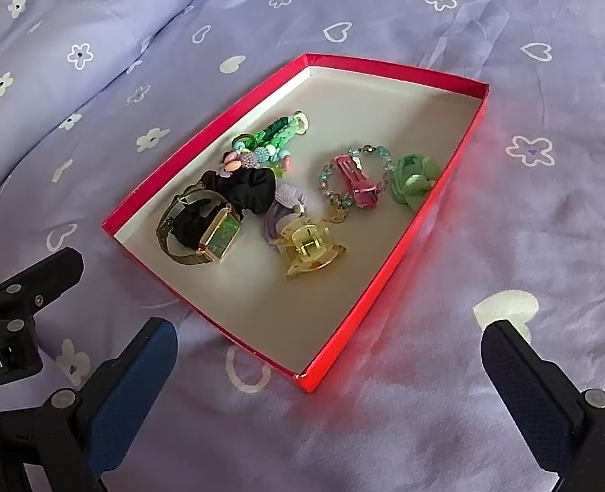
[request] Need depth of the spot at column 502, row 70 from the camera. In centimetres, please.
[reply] 29.3 cm
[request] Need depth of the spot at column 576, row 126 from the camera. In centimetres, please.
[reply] 23.6 cm
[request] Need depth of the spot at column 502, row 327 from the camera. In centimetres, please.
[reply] 9.4 cm
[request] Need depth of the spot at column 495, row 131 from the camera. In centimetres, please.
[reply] 26.7 cm
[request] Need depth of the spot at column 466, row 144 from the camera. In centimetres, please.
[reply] 24.6 cm
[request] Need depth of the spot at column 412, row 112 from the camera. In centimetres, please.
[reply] 30.6 cm
